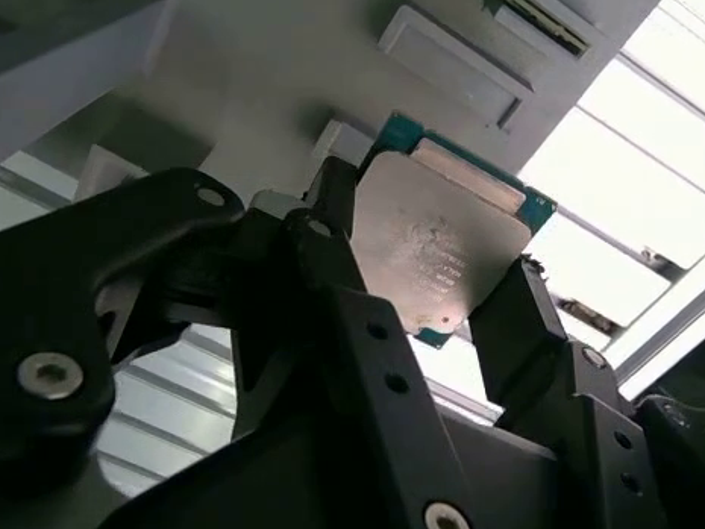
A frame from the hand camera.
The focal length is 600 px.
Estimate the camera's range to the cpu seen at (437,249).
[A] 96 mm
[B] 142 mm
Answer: [B]
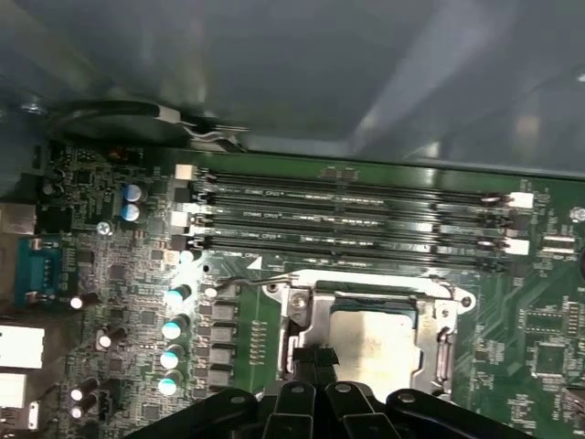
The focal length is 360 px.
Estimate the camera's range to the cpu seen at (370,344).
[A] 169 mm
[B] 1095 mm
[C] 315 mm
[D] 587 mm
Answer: [A]
